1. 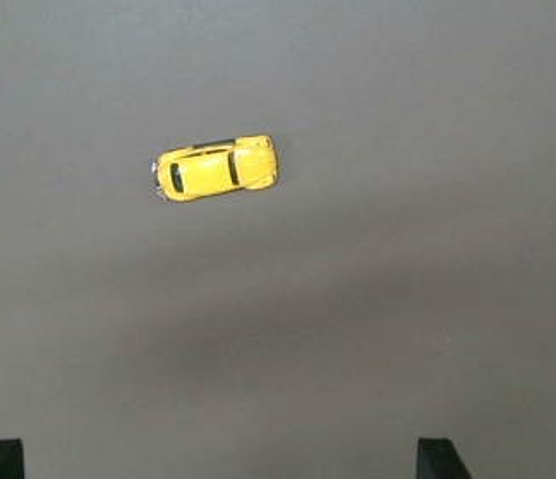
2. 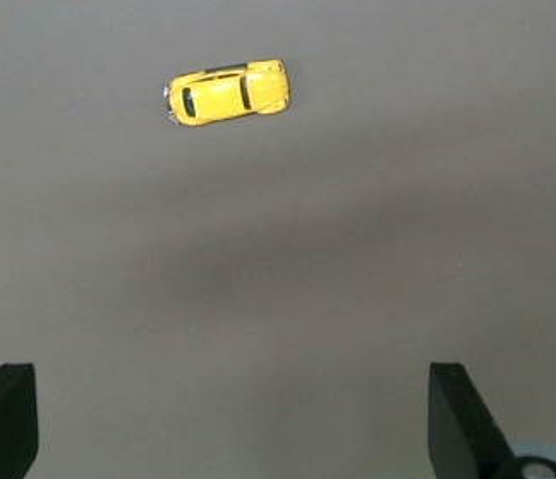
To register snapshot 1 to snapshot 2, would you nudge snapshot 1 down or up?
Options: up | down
up
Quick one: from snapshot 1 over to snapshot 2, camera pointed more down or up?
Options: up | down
down
